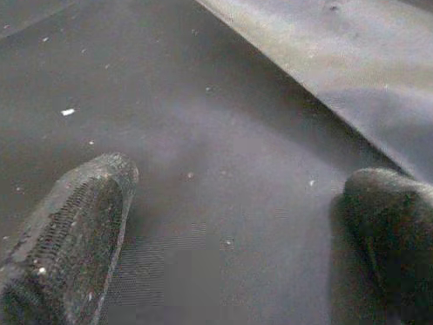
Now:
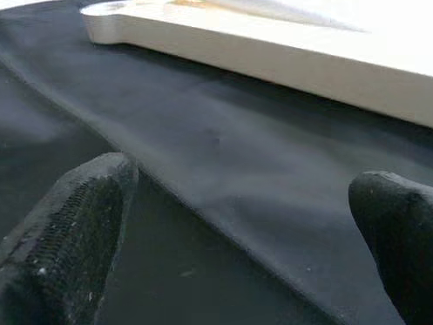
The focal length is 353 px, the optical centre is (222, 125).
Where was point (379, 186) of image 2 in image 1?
on the gripper
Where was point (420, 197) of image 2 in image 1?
on the gripper
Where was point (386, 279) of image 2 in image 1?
on the gripper
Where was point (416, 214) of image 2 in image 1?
on the gripper
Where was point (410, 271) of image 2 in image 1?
on the gripper
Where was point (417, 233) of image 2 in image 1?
on the gripper
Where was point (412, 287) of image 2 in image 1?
on the gripper
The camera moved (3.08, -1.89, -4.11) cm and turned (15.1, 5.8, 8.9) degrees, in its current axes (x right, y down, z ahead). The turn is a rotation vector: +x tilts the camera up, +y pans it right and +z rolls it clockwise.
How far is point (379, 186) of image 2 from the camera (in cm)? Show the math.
Match in image 1: it moves with the camera, so can't triangulate
Estimated depth ≈ 8.8 cm
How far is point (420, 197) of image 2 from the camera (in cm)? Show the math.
Match in image 1: it moves with the camera, so can't triangulate
Estimated depth ≈ 7.4 cm
